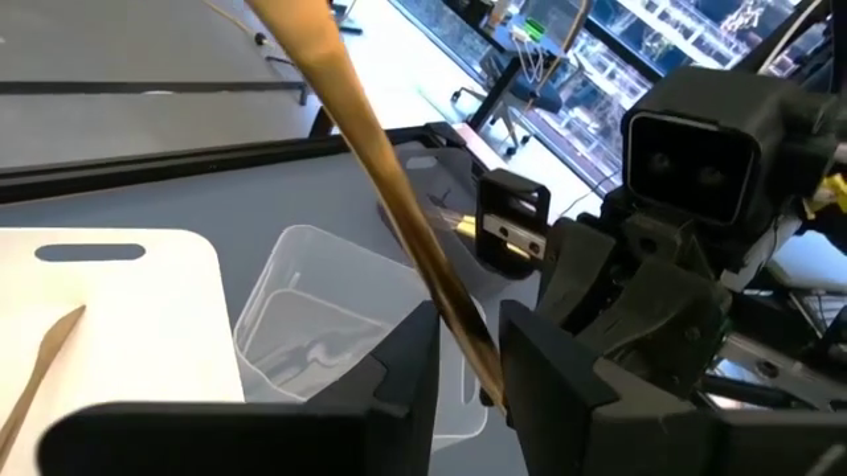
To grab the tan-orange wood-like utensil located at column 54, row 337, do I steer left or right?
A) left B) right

A) left

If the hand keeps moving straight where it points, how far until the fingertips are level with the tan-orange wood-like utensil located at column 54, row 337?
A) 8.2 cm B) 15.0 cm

B) 15.0 cm

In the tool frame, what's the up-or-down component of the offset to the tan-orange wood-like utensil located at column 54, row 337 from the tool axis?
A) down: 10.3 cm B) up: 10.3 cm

A) down: 10.3 cm

